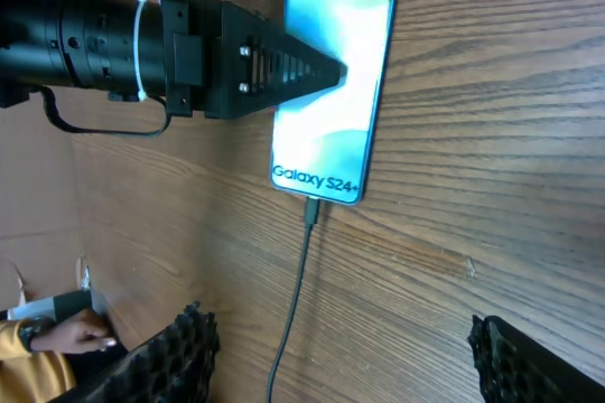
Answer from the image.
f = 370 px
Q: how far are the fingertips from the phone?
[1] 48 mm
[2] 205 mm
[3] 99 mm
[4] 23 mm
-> 2
